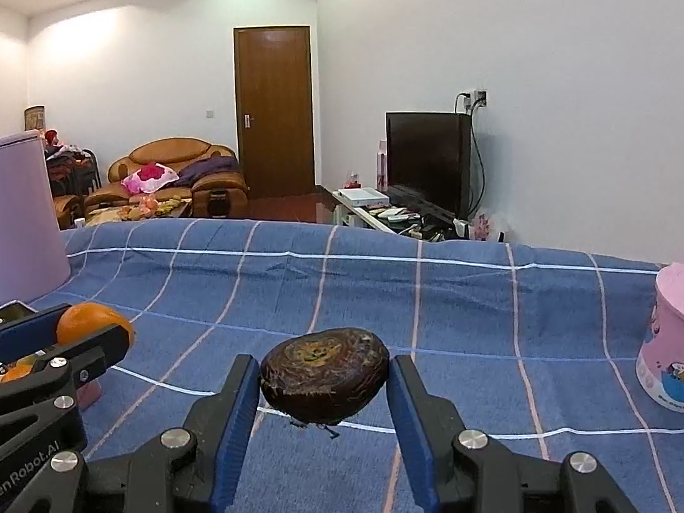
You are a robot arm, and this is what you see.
Operator: Measure the width of the dark brown fruit seen at (321, 377) from the image. Round it.
Robot: 4 cm
Operator: the depth at the lilac kettle seen at (22, 262)? Round it.
Robot: 38 cm
